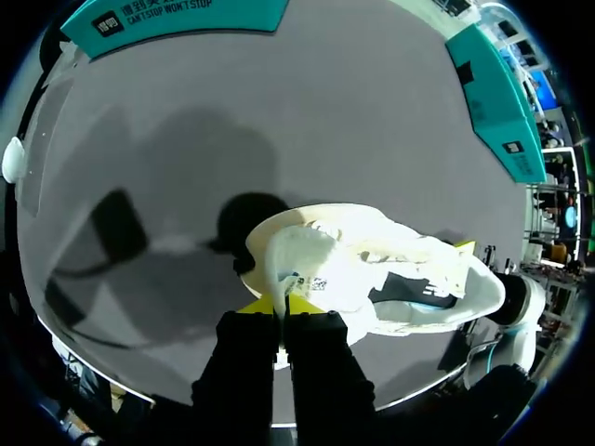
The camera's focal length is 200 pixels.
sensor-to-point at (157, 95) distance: 15.4 centimetres.
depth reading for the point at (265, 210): 18.4 centimetres.
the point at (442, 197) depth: 21.9 centimetres.
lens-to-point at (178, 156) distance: 16.6 centimetres.
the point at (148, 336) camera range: 17.2 centimetres.
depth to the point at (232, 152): 17.5 centimetres.
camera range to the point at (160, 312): 17.4 centimetres.
